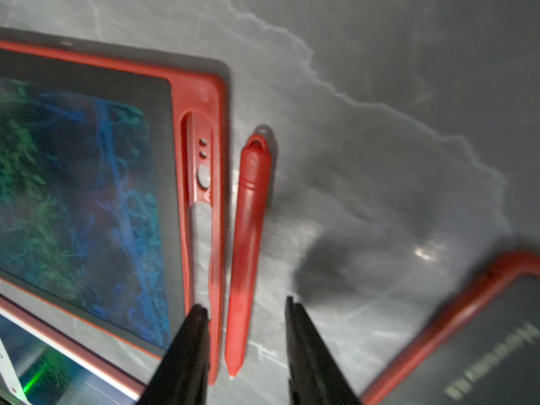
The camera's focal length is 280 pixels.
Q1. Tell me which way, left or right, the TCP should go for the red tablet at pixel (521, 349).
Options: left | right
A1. right

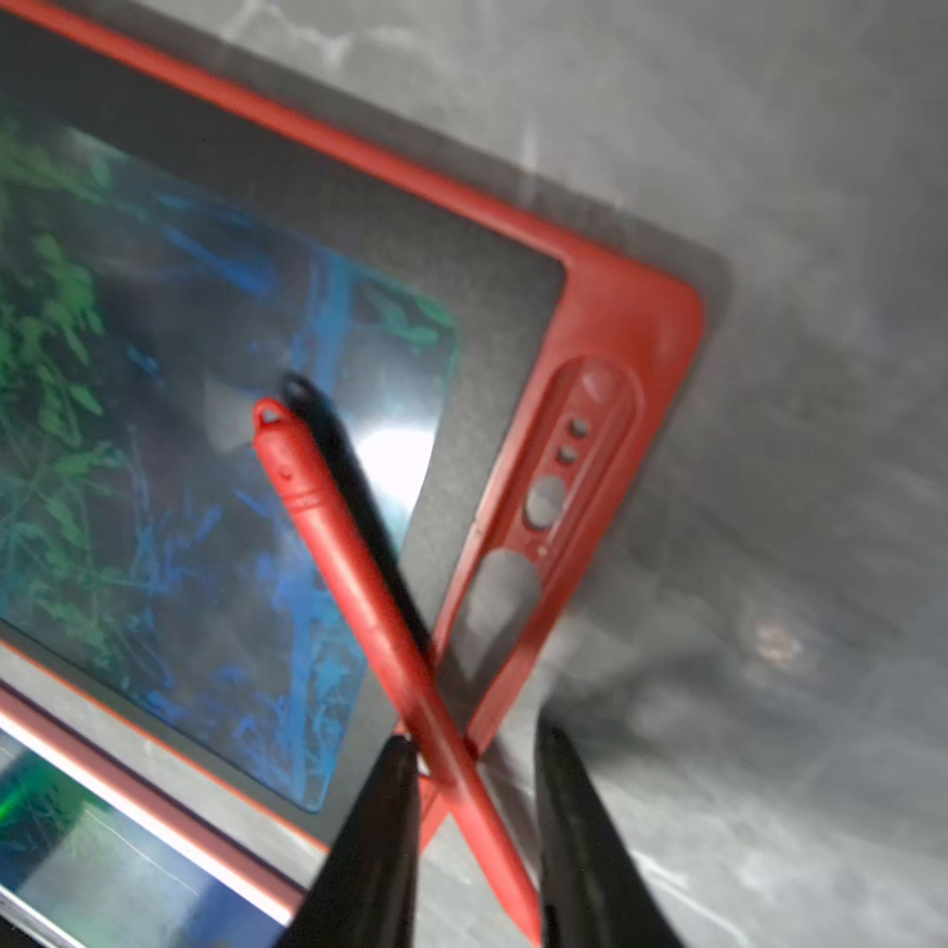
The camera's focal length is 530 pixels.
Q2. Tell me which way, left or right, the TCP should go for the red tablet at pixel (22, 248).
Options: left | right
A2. left

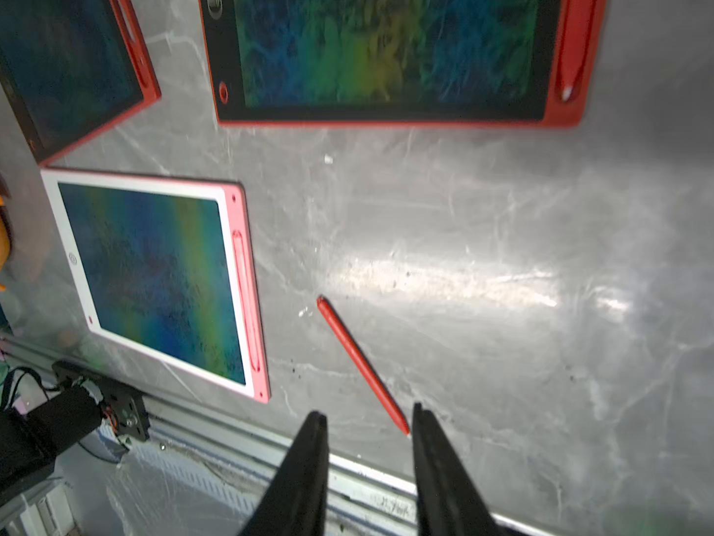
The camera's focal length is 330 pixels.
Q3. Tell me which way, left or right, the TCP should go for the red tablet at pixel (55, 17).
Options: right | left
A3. left

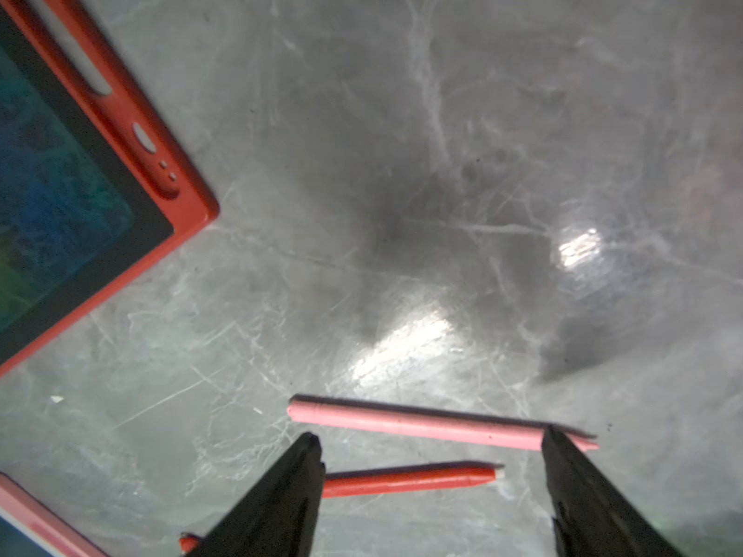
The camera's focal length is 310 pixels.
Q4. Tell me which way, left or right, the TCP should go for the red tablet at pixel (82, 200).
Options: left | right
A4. left

